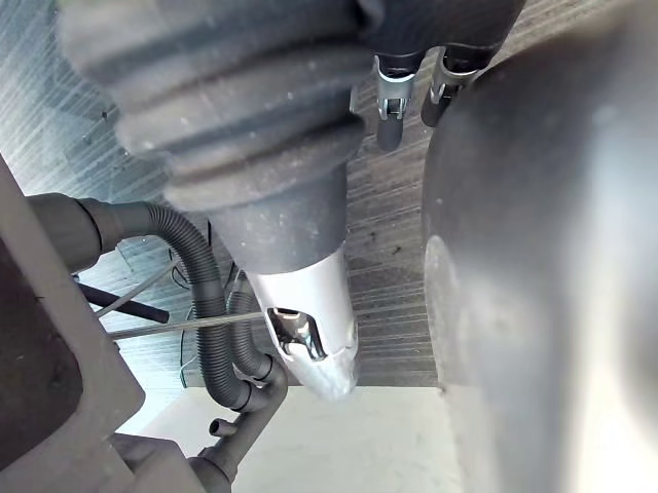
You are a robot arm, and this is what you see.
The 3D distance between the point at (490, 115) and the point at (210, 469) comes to 58 centimetres.
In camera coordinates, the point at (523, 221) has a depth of 8 centimetres.
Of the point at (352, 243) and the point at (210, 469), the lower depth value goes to the point at (210, 469).
